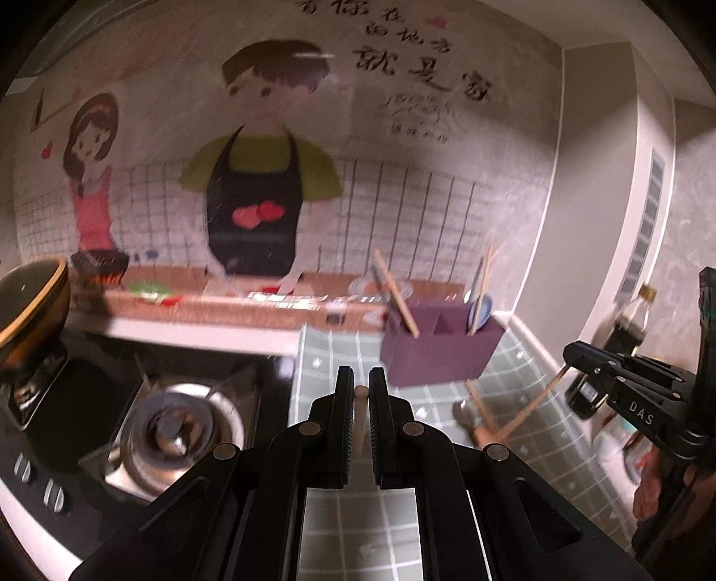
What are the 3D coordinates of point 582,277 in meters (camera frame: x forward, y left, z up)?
(0.358, -0.384, 0.042)

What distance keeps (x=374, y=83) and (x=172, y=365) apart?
54.6 centimetres

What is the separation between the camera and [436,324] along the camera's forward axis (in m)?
0.45

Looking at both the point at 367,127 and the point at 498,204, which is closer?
the point at 367,127

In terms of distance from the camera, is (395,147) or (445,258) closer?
(395,147)

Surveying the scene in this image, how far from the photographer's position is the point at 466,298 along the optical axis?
529 mm

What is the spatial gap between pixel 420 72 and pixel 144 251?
577 millimetres

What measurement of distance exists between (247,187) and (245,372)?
27.9 centimetres

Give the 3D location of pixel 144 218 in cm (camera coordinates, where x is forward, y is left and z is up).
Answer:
(37.2, 39.2, 15.2)

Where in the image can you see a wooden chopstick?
(359, 416)

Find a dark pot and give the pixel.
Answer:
[31,304]

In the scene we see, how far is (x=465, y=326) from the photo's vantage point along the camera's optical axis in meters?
0.46

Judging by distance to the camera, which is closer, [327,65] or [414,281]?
[327,65]

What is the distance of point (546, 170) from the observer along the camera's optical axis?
1.317 feet

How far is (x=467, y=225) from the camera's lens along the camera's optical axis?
0.45m

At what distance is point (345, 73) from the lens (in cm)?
30.6

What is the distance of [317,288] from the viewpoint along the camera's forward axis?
1.587 ft

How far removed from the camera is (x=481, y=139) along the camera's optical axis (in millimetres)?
373

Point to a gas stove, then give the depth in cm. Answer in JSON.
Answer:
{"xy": [179, 425], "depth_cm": 25.0}

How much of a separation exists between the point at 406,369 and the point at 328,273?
0.680 ft
